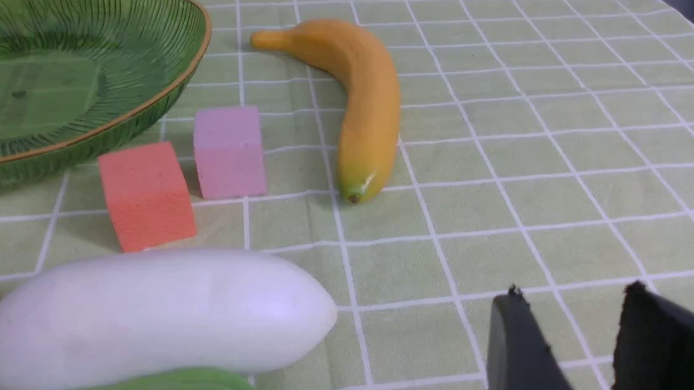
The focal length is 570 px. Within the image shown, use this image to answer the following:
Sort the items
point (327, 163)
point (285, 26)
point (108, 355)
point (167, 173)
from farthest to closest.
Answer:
point (285, 26)
point (327, 163)
point (167, 173)
point (108, 355)

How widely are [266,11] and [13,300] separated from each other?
13.31 inches

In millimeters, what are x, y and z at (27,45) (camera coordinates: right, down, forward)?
(-227, -107, 411)

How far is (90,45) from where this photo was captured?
416mm

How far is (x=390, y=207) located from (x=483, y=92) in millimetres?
136

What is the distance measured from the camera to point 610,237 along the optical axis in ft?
0.97

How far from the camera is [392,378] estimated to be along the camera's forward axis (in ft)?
0.77

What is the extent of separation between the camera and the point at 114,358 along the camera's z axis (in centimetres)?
19.7

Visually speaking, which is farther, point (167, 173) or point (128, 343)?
point (167, 173)

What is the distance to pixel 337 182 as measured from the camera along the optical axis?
1.052ft

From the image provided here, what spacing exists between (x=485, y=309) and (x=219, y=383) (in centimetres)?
12.3

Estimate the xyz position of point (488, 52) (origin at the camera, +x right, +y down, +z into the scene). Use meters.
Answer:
(0.108, -0.109, 0.435)

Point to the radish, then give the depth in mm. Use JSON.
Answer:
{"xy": [150, 321], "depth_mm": 197}

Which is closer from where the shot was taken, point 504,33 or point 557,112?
point 557,112

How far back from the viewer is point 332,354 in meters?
0.24

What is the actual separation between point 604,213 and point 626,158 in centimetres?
5.7

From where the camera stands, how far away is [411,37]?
44.9cm

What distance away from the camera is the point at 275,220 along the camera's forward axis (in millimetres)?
298
